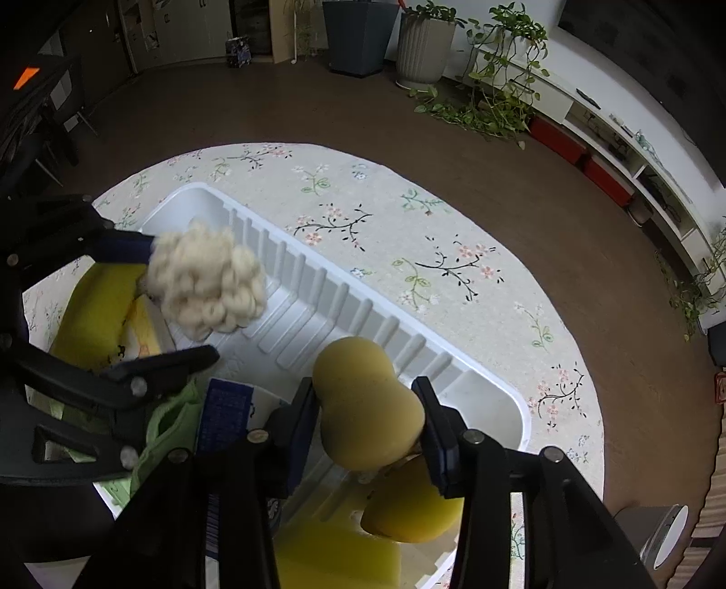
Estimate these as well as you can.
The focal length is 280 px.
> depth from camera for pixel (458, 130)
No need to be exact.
1024 mm
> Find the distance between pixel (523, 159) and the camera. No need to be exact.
994 mm
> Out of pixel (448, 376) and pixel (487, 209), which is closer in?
Pixel (448, 376)
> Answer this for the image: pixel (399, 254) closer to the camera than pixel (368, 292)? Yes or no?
No
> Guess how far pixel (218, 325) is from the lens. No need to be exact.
140 mm
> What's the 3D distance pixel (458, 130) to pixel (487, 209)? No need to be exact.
521 mm
